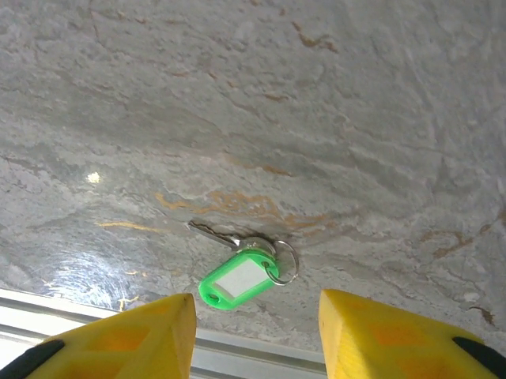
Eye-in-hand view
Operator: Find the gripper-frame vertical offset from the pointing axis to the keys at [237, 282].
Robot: Shift 0.032 metres down.
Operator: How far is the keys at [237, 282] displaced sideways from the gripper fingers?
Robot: 0.009 metres to the left or so.
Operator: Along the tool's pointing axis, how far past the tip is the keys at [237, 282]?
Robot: 0.046 metres from the fingertips.
